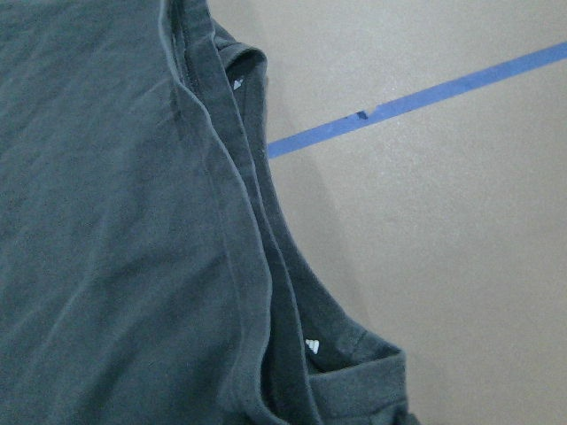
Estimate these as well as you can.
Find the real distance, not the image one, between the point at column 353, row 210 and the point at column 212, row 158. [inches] Around 3.0 inches, point to point.
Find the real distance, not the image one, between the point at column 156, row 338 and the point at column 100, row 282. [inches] Around 1.7 inches, point to point.
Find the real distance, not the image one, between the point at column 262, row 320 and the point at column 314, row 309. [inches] Around 1.0 inches, point to point.
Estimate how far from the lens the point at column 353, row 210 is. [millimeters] About 193 millimeters.
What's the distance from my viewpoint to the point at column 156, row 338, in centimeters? It's about 17.6 centimeters away.
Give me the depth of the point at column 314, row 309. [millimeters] I'd say 171 millimeters.
